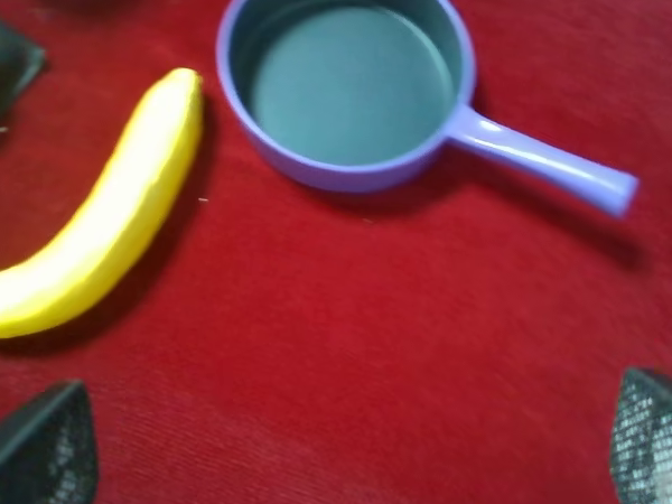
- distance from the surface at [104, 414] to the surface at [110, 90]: 19.6 cm
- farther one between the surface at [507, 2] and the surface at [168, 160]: The surface at [507, 2]
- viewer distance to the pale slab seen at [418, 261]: Not visible
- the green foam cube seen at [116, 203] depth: Green foam cube not found
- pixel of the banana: [96, 238]
